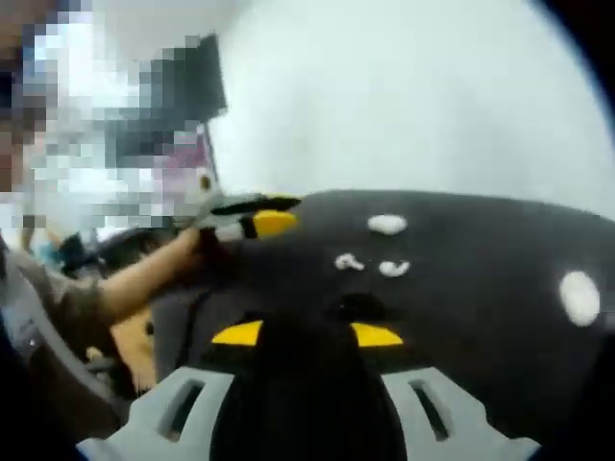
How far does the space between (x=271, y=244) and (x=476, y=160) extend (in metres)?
0.56

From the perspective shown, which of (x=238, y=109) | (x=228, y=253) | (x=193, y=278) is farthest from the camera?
(x=238, y=109)

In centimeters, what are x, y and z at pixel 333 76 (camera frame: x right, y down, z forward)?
(9.9, -58.9, 59.8)

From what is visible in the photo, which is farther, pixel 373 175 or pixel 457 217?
pixel 373 175

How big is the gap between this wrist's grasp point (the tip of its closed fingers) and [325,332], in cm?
2.2

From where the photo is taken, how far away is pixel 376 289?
7.14 inches

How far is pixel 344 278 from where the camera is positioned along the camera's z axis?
0.702ft

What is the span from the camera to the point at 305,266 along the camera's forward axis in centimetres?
25.8

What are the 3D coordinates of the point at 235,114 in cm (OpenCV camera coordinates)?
(-54.2, -88.6, 128.2)

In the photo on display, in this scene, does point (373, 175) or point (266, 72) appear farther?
point (266, 72)

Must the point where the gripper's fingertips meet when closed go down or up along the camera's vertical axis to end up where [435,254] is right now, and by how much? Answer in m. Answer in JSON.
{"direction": "up", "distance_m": 0.029}

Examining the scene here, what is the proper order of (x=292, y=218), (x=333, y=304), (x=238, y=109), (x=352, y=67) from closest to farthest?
(x=333, y=304) < (x=292, y=218) < (x=352, y=67) < (x=238, y=109)

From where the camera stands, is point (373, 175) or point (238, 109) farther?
point (238, 109)

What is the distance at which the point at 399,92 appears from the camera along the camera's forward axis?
1.518 feet

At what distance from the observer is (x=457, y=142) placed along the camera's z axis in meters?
0.40

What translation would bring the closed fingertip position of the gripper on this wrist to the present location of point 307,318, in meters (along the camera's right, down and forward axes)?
(-0.012, 0.019, 0.037)

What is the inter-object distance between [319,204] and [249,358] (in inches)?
22.55

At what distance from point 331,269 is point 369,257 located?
0.05 meters

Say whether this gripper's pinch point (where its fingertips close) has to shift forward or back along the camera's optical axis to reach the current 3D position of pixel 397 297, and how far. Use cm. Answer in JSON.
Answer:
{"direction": "forward", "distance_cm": 3.5}

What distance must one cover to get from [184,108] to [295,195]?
728mm

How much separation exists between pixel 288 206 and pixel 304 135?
2.315 feet

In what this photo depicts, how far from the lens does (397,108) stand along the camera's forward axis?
1.625 ft

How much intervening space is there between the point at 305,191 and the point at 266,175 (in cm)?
37.0

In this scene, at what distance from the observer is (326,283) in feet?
0.69

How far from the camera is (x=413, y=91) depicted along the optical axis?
0.43 meters

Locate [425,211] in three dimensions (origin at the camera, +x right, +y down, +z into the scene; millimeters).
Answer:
(237, -41, 361)

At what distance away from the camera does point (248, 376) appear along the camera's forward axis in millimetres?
62
